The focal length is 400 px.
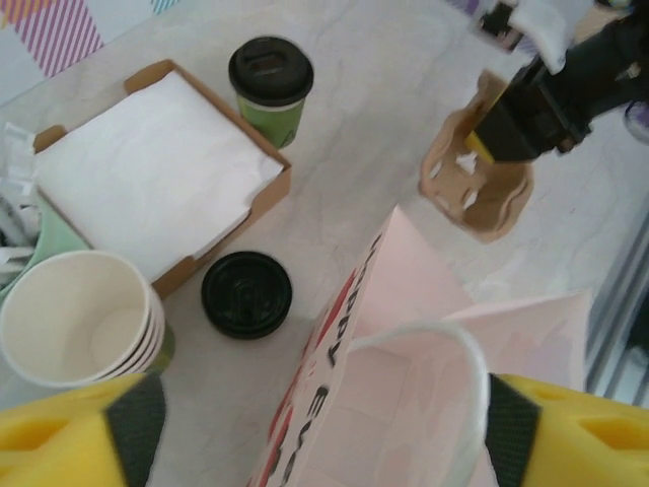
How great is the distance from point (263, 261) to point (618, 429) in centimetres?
36.1

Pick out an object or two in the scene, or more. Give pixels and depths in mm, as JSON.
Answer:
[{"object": "loose black lid", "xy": [245, 294], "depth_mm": 408}]

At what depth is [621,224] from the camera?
52.7cm

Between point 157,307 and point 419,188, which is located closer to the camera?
point 157,307

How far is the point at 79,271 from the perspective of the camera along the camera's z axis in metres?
0.281

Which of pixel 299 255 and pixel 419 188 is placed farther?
pixel 299 255

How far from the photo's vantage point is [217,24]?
1.903 ft

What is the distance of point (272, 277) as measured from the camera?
0.416 m

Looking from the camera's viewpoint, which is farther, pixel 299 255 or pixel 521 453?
pixel 299 255

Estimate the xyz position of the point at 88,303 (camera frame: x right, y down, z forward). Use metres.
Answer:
(-0.184, 0.047, 0.316)

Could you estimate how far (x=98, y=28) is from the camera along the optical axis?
0.516 meters

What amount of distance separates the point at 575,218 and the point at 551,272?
0.312 feet

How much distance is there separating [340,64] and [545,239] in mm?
371

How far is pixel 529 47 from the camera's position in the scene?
2.126 ft

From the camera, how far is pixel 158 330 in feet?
0.952

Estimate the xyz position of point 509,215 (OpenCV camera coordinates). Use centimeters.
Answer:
(16.4, -2.5, 34.1)

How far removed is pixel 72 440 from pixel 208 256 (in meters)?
0.366

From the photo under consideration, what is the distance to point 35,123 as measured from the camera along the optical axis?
47.9cm
